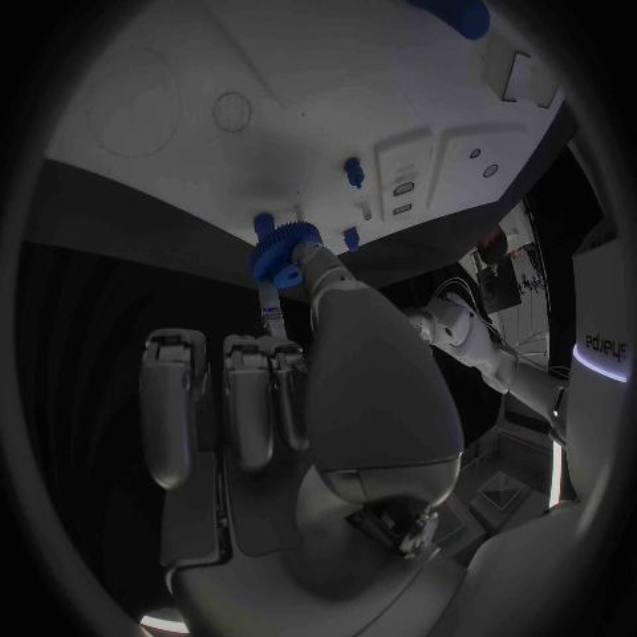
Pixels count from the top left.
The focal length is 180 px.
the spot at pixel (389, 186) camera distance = 15.5 cm
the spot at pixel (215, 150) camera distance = 9.1 cm
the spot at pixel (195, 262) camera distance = 21.7 cm
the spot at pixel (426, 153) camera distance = 11.4 cm
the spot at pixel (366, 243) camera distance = 29.8 cm
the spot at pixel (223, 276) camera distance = 29.0 cm
